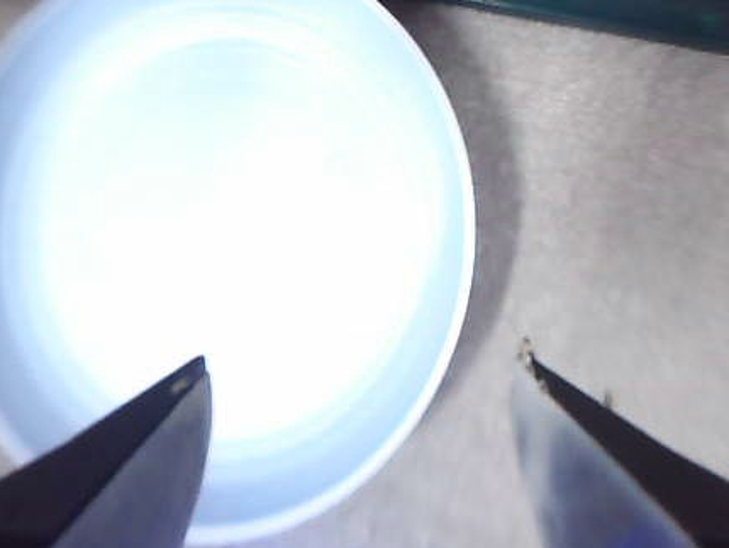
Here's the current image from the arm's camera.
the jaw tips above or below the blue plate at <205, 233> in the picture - below
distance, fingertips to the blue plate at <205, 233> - 17 cm
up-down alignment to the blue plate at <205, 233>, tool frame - 3 cm down
